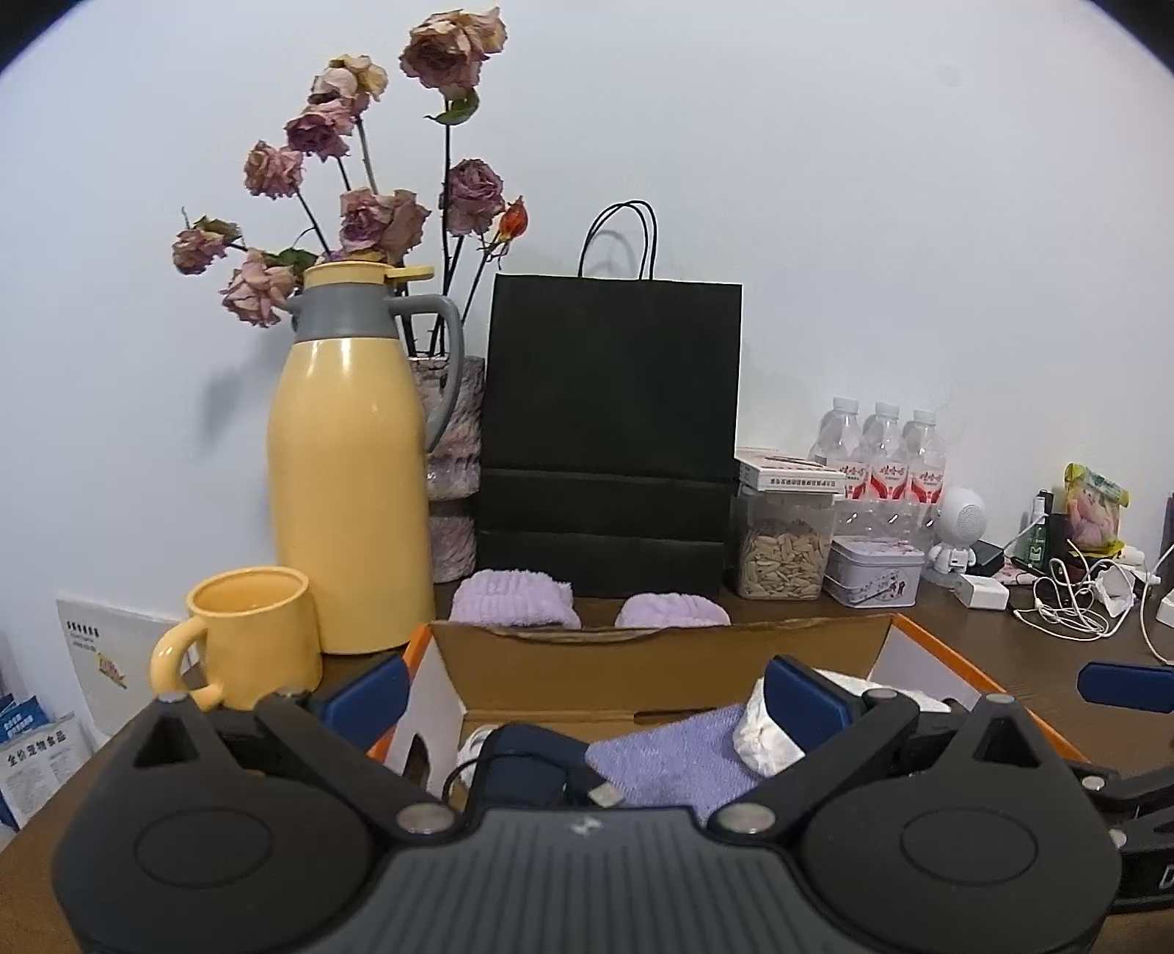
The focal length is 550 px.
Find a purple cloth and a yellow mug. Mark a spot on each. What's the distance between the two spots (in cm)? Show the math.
Purple cloth: at (650, 610), depth ≈ 39.0 cm
Yellow mug: at (254, 617), depth ≈ 30.0 cm
Offset in the image plane ≈ 25.9 cm
Depth offset = 39.0 − 30.0 = 9.0 cm
Straight-line distance = √(offset in the image plane² + depth offset²) = √(25.9² + 9.0²) = 27.4 cm
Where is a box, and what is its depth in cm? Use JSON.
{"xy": [870, 574], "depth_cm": 53.8}
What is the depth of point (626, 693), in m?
0.34
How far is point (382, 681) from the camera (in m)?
0.12
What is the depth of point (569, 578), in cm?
56.3
